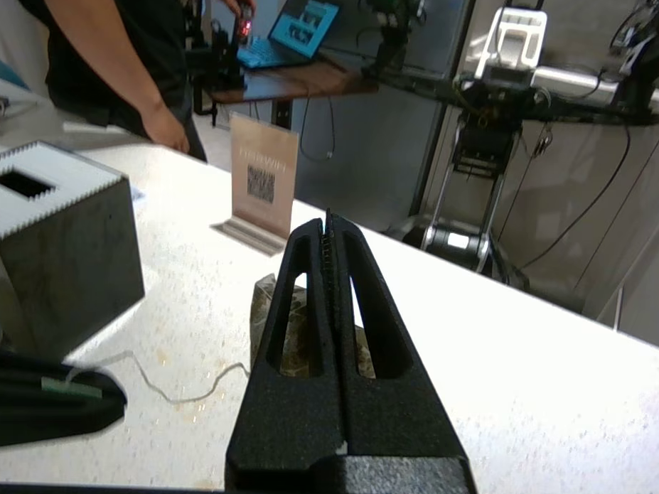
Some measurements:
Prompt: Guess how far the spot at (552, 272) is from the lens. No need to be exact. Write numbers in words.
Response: One hundred eighty-one centimetres

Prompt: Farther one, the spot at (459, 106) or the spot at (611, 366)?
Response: The spot at (459, 106)

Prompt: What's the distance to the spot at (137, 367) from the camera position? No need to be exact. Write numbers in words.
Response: Forty-three centimetres

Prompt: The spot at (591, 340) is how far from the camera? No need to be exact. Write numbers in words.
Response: Fifty-four centimetres

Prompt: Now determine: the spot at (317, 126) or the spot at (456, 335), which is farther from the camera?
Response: The spot at (317, 126)

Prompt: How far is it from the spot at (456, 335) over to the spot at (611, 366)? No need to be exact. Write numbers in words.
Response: Sixteen centimetres

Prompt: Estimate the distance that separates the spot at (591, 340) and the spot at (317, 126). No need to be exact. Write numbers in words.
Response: One hundred fifty-six centimetres

